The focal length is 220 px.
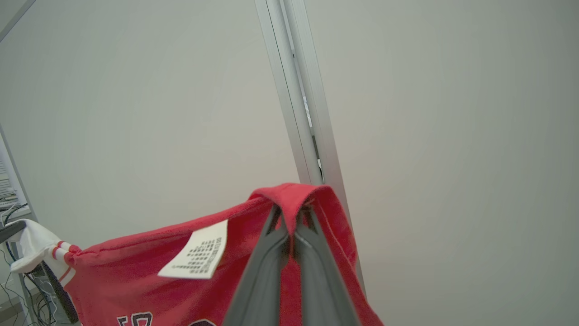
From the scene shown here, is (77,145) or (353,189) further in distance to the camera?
(77,145)

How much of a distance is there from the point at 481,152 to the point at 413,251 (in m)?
0.165

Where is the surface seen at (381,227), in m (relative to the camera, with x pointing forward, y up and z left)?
(0.350, -0.072, -0.144)

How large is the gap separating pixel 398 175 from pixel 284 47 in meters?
0.262

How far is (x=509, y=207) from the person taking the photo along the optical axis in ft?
0.904

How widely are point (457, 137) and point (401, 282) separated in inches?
9.16

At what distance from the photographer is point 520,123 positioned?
0.254 meters

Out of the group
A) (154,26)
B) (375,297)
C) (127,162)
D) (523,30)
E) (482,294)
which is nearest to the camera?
(523,30)

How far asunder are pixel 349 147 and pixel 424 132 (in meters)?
0.101

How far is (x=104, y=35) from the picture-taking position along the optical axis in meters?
0.458

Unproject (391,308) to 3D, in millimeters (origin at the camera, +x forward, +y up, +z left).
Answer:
(370, -213, -170)

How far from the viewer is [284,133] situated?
37.5 centimetres

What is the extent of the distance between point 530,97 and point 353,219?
0.875 feet

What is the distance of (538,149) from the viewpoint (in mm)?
251

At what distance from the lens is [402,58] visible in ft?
0.952

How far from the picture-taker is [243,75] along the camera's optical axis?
1.247 feet

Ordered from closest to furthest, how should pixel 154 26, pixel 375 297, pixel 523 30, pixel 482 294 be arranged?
pixel 523 30 < pixel 482 294 < pixel 375 297 < pixel 154 26

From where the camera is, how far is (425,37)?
274 mm

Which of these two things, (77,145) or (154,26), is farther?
(77,145)

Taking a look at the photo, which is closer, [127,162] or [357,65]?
[357,65]

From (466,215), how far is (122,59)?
693 millimetres

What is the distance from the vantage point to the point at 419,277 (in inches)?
13.42

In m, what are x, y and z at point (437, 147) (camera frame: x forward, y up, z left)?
(0.296, 0.045, -0.198)
